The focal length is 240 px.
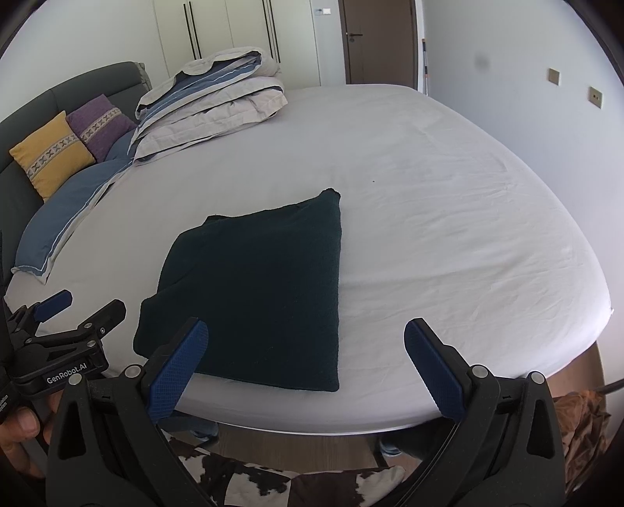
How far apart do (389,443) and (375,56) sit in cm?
284.0

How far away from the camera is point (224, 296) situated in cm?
29.0

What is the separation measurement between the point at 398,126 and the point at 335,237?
591 mm

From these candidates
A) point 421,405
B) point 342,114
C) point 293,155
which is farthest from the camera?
point 342,114

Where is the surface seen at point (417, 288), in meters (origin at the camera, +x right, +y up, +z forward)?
(0.142, -0.039, 0.295)

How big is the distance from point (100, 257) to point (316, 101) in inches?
42.48

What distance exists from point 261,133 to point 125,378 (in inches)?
33.22

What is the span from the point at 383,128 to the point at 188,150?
0.701 meters

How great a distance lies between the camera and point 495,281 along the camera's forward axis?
0.279 metres

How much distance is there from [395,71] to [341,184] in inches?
95.18

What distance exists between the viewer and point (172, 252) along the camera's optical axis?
1.202 ft

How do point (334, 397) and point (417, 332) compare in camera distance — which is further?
point (334, 397)

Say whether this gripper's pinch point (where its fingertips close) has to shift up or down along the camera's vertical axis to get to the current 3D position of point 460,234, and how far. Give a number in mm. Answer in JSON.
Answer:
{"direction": "up", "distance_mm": 74}

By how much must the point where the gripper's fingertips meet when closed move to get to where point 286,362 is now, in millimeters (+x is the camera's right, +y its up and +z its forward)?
(-24, -72, 109)

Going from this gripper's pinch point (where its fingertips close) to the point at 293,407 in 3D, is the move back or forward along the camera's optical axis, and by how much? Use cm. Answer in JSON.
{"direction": "forward", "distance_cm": 8.7}

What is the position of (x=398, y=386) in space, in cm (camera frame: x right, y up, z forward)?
(9.3, -13.4, 21.6)

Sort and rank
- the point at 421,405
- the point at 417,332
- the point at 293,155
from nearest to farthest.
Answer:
1. the point at 417,332
2. the point at 421,405
3. the point at 293,155

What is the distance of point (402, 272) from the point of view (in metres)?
0.315

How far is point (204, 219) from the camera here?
449mm

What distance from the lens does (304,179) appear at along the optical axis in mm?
502

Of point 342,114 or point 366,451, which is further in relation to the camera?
point 342,114

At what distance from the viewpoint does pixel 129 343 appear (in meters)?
0.273

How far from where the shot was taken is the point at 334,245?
340 millimetres

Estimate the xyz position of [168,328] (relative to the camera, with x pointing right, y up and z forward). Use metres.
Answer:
(-0.178, -0.090, 0.264)

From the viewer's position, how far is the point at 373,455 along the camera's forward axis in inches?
23.15

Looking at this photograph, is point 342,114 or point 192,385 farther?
point 342,114

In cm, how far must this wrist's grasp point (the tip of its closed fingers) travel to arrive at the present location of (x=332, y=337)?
13.7
